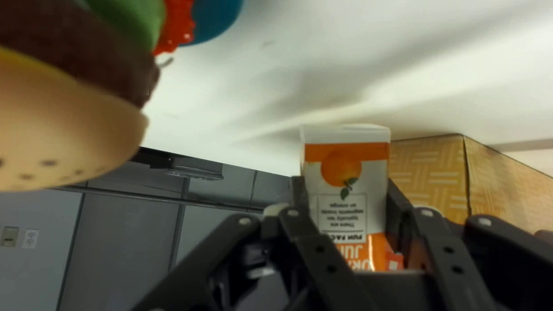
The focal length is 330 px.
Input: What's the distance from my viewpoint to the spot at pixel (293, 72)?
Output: 0.156 metres.
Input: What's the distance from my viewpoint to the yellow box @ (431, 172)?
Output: 0.220 metres.
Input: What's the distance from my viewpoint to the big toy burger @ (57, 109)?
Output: 0.059 metres.
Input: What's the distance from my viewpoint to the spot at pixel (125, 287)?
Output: 2.296 metres.
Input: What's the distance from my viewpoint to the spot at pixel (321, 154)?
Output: 0.148 metres.
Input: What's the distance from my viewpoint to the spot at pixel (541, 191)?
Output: 0.280 metres.
